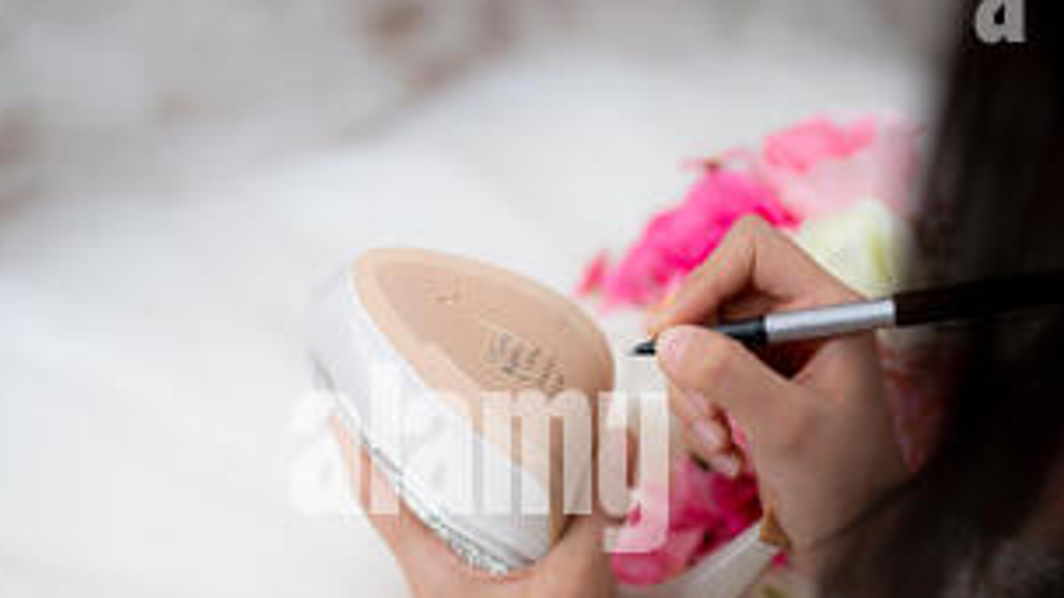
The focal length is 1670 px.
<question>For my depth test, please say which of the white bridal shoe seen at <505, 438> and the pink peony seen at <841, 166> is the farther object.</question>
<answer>The pink peony</answer>
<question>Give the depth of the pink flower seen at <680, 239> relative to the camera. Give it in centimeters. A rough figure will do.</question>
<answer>Approximately 59 centimeters</answer>
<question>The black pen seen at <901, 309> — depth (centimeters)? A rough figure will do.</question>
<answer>Approximately 49 centimeters</answer>
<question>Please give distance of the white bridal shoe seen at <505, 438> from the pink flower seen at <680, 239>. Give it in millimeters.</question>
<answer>Approximately 131 millimeters</answer>
